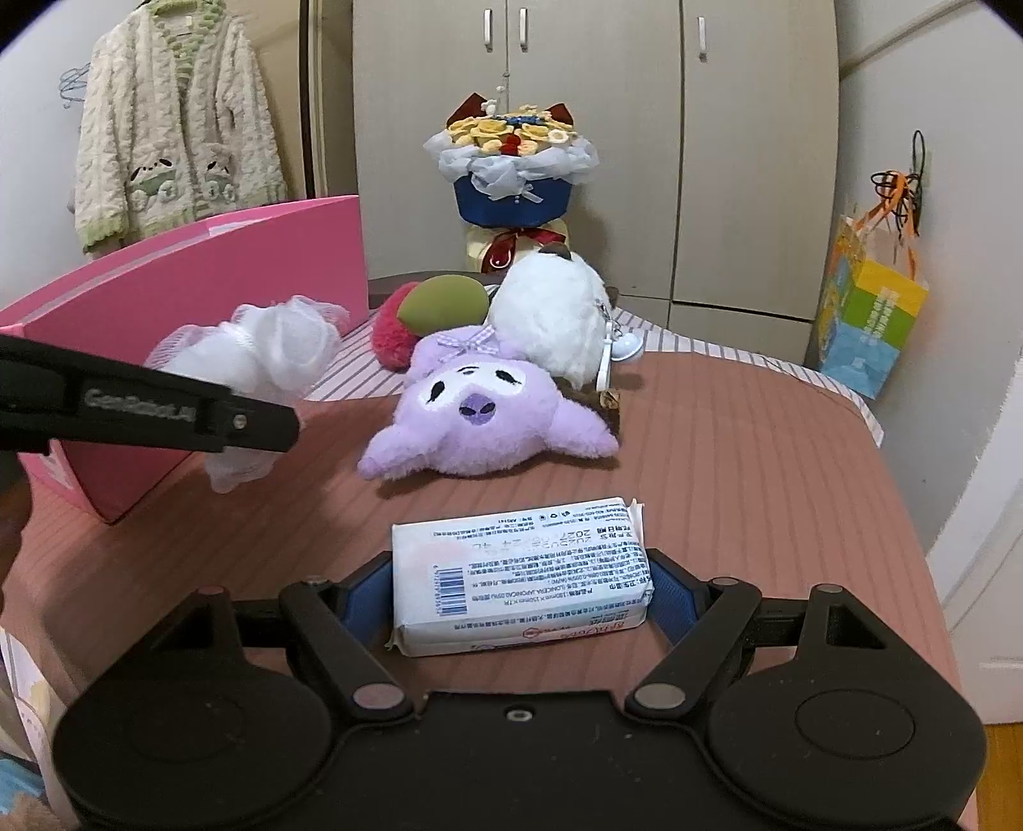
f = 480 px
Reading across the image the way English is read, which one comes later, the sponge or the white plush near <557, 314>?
the white plush
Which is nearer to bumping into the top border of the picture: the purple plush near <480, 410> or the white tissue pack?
the purple plush
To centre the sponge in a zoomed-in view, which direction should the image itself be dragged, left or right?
right
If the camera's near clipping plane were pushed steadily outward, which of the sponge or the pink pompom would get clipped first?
the sponge
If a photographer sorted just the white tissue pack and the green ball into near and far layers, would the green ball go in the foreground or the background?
the background
